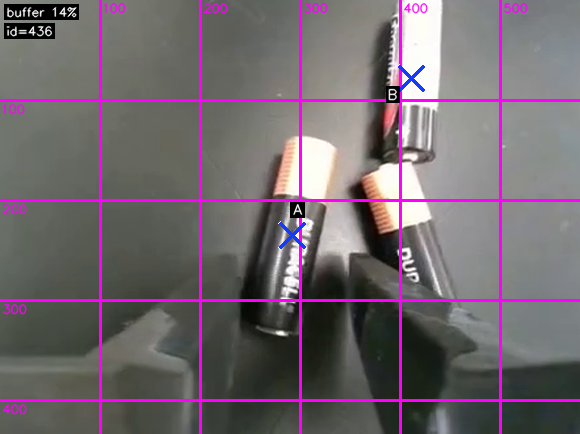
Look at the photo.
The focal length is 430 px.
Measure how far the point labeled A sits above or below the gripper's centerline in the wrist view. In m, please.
Up: 0.012 m
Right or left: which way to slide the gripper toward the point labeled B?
Right
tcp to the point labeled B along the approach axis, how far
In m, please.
0.023 m
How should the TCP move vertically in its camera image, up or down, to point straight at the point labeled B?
Up
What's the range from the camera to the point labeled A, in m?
0.103 m
